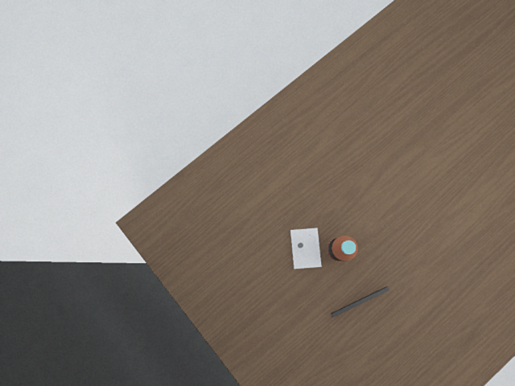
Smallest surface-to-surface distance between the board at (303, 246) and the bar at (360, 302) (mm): 112
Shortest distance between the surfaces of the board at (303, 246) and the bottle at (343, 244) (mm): 19
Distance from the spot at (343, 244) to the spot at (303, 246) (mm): 143
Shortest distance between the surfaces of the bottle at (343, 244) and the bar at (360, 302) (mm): 104
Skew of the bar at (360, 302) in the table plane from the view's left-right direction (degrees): 25
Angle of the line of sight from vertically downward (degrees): 11
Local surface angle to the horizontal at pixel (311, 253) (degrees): 0
